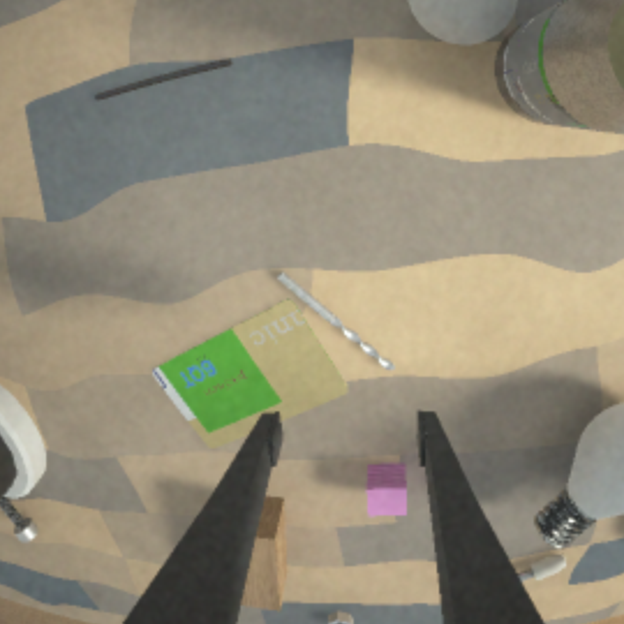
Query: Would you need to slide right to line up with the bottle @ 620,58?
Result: yes
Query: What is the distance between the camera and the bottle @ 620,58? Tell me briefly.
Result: Estimated at 9.4 centimetres.
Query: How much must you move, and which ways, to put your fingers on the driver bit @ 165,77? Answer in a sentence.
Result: It's 7.8 centimetres left, 11.6 centimetres up and 6.5 centimetres forward.
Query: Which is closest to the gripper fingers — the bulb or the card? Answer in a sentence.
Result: The card sits closer.
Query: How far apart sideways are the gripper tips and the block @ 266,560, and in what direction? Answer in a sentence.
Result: That's 4.8 centimetres left.
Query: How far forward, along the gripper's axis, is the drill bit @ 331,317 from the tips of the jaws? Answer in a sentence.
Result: That'd be 6.2 centimetres.
